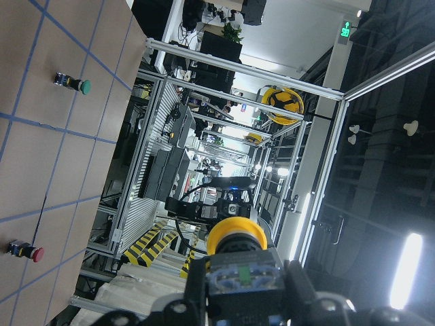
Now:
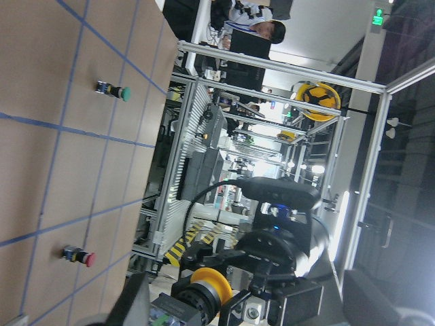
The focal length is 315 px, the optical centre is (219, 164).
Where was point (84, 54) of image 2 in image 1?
[42, 44]
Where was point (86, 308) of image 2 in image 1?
[36, 306]
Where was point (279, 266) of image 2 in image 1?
moved
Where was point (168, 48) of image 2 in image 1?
[135, 45]
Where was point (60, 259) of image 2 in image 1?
[6, 253]
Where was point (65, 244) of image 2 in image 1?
[12, 238]
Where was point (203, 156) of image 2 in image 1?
[168, 155]
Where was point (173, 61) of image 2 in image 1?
[141, 58]
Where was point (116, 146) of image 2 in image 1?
[75, 140]
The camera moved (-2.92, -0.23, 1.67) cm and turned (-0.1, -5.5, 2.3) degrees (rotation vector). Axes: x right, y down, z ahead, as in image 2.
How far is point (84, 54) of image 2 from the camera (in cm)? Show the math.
Same point in image 1: (42, 44)
Lens distortion: small
Without the rotation = (42, 44) rotated by (0.1, 5.5, -2.3) degrees = (75, 55)
Disparity in x = 75 - 84 = -9 px, too small to triangulate
Depth ≈ 72.0 cm
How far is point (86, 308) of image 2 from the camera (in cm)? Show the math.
Same point in image 1: (36, 306)
Lens distortion: small
Without the rotation = (36, 306) rotated by (0.1, 5.5, -2.3) degrees = (80, 305)
Disparity in x = 80 - 86 = -6 px, too small to triangulate
Depth ≈ 106.9 cm
